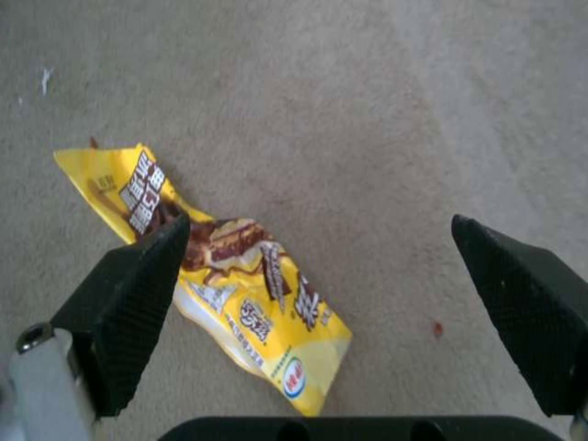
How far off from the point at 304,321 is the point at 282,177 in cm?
8.5

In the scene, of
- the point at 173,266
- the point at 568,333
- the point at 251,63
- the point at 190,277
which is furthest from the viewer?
the point at 251,63

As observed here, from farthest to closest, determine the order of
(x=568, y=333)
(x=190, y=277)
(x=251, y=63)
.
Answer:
1. (x=251, y=63)
2. (x=190, y=277)
3. (x=568, y=333)

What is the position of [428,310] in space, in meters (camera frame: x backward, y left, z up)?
(-0.218, -0.097, -0.049)

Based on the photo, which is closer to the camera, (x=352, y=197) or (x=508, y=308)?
(x=508, y=308)

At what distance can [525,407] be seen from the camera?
0.203 m

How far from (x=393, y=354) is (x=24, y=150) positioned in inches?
11.65

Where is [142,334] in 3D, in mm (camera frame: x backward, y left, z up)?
(-89, 46, -26)

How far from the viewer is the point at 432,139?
9.25 inches

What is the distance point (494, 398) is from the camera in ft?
0.672

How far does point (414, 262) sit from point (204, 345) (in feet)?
0.524

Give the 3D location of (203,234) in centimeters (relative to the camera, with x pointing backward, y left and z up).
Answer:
(-20.5, 6.4, -0.7)

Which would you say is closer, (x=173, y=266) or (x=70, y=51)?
(x=173, y=266)

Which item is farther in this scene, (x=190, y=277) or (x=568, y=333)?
(x=190, y=277)

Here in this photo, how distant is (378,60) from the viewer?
246 millimetres

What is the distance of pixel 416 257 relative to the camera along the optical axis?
226mm

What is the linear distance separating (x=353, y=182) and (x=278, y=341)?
107mm

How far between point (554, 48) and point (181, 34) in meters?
0.321

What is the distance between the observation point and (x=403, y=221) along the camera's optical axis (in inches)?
9.08

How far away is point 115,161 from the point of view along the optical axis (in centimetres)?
20.5

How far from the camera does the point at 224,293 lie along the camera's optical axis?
7.62 inches

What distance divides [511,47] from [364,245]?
7.46 inches

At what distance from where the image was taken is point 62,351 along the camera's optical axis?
64mm
